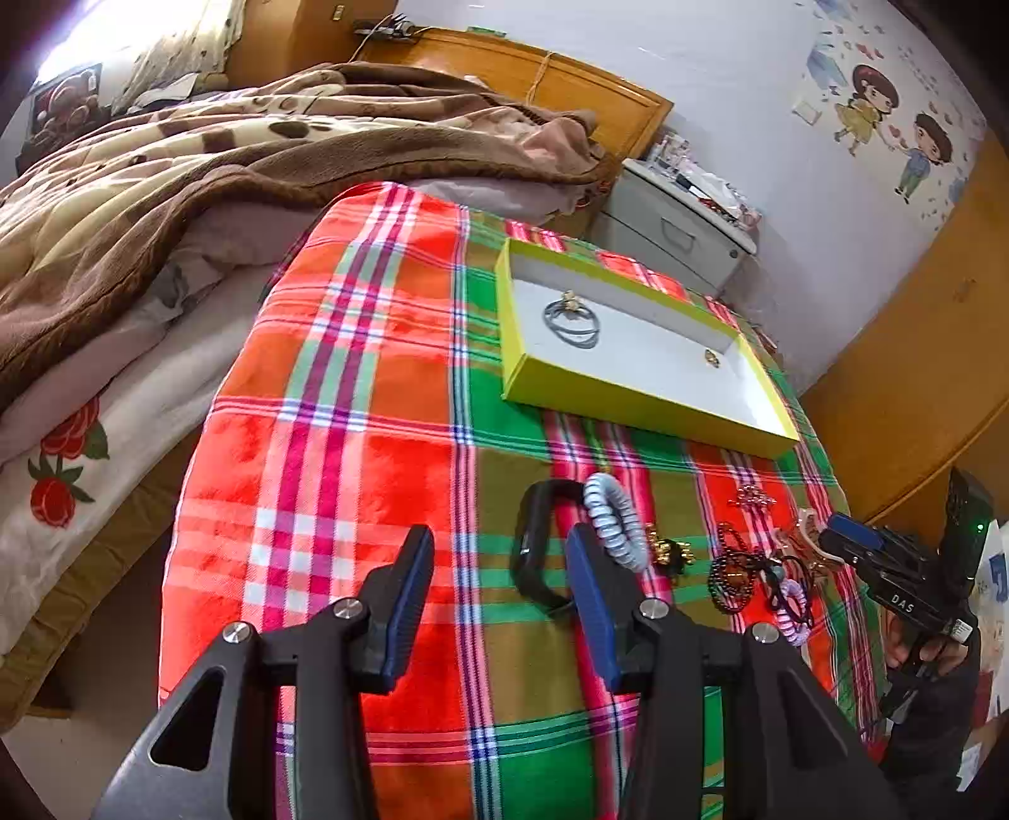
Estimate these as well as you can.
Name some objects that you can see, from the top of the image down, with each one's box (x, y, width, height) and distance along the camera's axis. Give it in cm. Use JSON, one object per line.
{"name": "gray nightstand", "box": [588, 160, 168, 135], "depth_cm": 82.0}
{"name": "yellow white box", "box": [495, 239, 304, 219], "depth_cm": 30.4}
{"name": "white coiled hair tie", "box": [583, 472, 66, 101], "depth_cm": 15.8}
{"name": "white coiled hair tie", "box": [775, 578, 36, 69], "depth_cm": 18.1}

